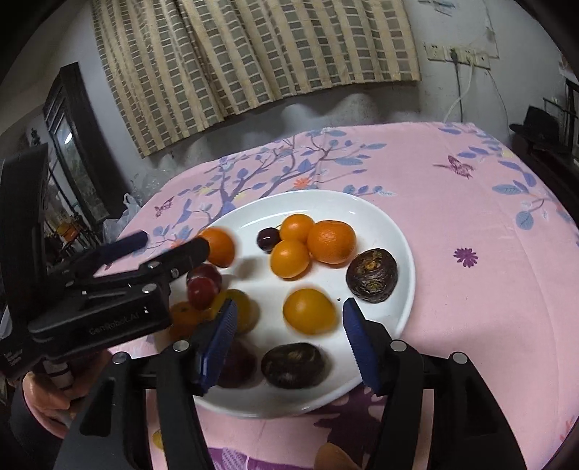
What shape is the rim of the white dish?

The rim of the white dish is oval.

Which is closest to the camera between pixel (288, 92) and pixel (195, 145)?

Pixel (288, 92)

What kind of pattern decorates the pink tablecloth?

Floral

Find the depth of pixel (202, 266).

About 213 millimeters

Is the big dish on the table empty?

No, it isn't.

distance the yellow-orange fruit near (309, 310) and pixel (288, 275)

About 58 millimeters

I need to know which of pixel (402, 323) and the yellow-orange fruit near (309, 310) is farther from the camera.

The yellow-orange fruit near (309, 310)

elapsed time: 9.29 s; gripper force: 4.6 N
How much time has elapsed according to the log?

9.29 s

